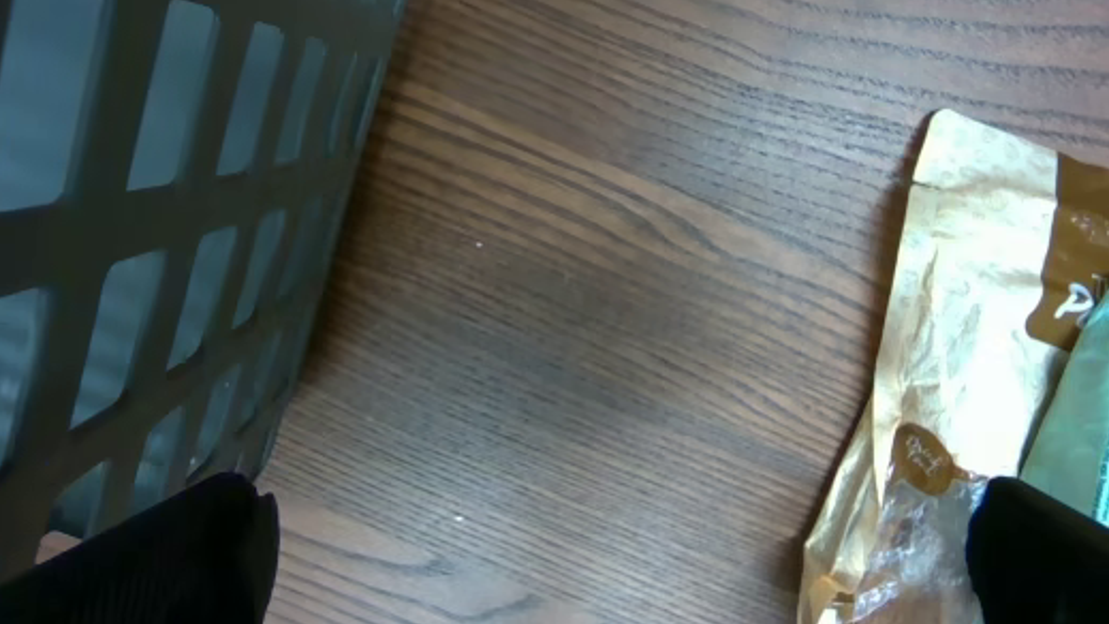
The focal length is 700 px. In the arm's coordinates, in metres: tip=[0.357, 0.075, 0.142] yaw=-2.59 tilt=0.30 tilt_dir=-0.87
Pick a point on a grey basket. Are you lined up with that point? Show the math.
Grey basket: at (157, 22)
Where the gripper would land: (615, 297)
Error right in the picture: about -0.066 m
Error up in the picture: about 0.069 m
Picture right, in the arm's axes = (cos(yaw), sin(yaw)) = (cos(-2.59), sin(-2.59)) = (-0.852, -0.524)
Picture up, in the arm's axes = (-sin(yaw), cos(yaw)) = (0.524, -0.852)
Move = error right * picture right + error up * picture up = -0.066 * (-0.852, -0.524) + 0.069 * (0.524, -0.852) = (0.092, -0.024) m
New position = tip + move = (0.357, 0.075) + (0.092, -0.024) = (0.449, 0.051) m
Distance to move = sqrt(0.092^2 + (-0.024)^2) = 0.095 m
Lined up (within 0.02 m)? 0.095 >= 0.02, so no
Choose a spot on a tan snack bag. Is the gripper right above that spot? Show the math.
Tan snack bag: at (1031, 223)
Where the gripper would land: (615, 297)
Error right in the picture: about 0.129 m
Error up in the picture: about 0.031 m
Picture right, in the arm's axes = (cos(yaw), sin(yaw)) = (cos(-2.59), sin(-2.59)) = (-0.852, -0.524)
Picture up, in the arm's axes = (-sin(yaw), cos(yaw)) = (0.524, -0.852)
Move = error right * picture right + error up * picture up = 0.129 * (-0.852, -0.524) + 0.031 * (0.524, -0.852) = (-0.094, -0.094) m
New position = tip + move = (0.357, 0.075) + (-0.094, -0.094) = (0.263, -0.019) m
Distance to move = sqrt((-0.094)^2 + (-0.094)^2) = 0.133 m
Lined up (within 0.02 m)? 0.133 >= 0.02, so no
